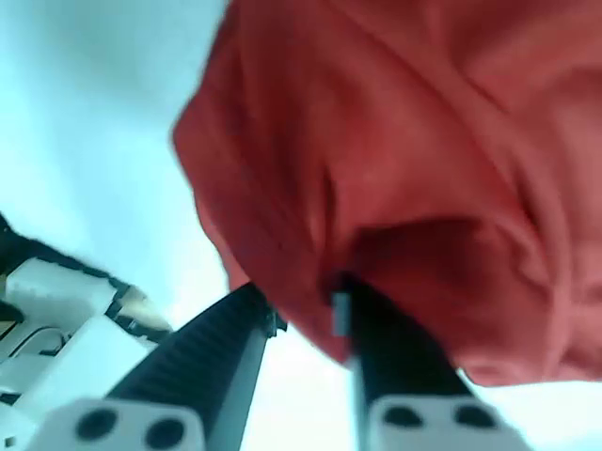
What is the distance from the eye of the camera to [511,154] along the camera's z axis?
11.5 cm

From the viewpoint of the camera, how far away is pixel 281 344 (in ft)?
0.70

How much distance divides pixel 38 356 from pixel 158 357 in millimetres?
173

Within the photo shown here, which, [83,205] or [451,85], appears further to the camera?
[83,205]

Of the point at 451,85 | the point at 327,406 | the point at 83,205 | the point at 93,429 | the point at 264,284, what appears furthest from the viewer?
the point at 327,406

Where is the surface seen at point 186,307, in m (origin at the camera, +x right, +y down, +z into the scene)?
(-0.064, 0.042, 0.219)

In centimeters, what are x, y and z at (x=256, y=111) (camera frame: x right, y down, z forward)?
(-1.6, -3.4, 12.5)

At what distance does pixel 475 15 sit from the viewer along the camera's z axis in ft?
0.32

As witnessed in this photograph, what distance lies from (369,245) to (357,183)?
2.1 centimetres

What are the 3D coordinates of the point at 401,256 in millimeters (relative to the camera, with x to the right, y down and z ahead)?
(28, 10, 133)

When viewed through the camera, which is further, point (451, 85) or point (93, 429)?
point (451, 85)

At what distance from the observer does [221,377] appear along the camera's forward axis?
0.09 meters

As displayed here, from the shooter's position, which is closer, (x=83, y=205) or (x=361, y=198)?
(x=361, y=198)

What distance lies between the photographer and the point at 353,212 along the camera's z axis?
5.14 inches

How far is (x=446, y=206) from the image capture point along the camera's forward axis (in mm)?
127

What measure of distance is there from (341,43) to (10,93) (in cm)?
13.8

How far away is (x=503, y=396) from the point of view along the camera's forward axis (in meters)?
0.19

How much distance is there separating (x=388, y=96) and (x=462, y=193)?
3.6 centimetres

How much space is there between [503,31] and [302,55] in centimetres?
4.9

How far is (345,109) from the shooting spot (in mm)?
117

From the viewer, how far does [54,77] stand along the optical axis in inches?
6.09

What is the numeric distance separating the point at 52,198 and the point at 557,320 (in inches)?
8.39

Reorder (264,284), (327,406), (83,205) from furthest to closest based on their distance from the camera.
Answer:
(327,406) > (83,205) > (264,284)
